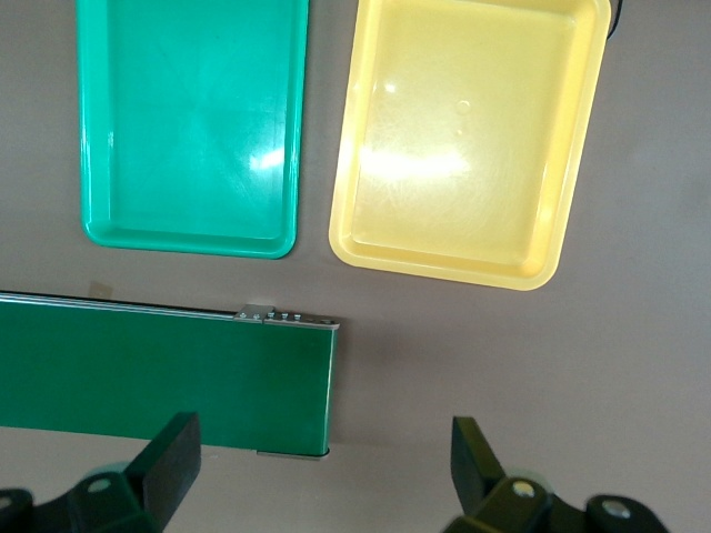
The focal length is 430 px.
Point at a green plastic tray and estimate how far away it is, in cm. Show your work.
Position in the image: (191, 83)
Edge pixels: (80, 129), (300, 129)
Size in the image = 300 - 80 = 220 px
True size: about 25.3 cm
Depth = focal length * true size / size in the image = 430 * 25.3 / 220 = 49.5 cm
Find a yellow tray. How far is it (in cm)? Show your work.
Position in the image: (470, 99)
Edge pixels: (345, 115), (581, 147)
Size in the image = sqrt((581 - 345)^2 + (147 - 115)^2) = 238 px
True size: about 26.2 cm
Depth = focal length * true size / size in the image = 430 * 26.2 / 238 = 47.3 cm
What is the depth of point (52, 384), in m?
0.483
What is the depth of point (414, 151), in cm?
50.1
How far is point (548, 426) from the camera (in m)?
0.549
